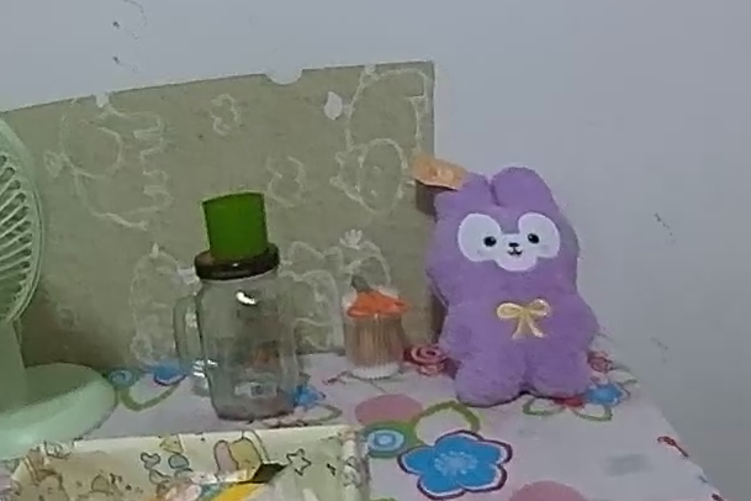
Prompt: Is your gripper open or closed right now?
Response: I can't tell, because no part of my gripper is visible in this view.

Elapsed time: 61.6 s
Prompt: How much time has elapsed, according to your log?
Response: 61.6 s

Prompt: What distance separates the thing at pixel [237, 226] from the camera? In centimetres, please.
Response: Its depth is about 60.1 cm.

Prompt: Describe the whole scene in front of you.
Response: A table with a colorful floral covering stands against a pale wall, with a brown board with white cartoon outlines propped up at the back. On it are a purple plush toy with a yellow bow, a clear glass jar with a handle and a green object on top, and a small container of thin sticks with an orange top. Part of a pale green fan shows on the left, and a patterned tray or box is in the foreground.

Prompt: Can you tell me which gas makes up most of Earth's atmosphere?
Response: Nitrogen

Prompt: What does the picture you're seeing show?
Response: It shows a tabletop with a flowery cover holding a plush toy, a glass jar, a small container of thin sticks and part of a green fan.

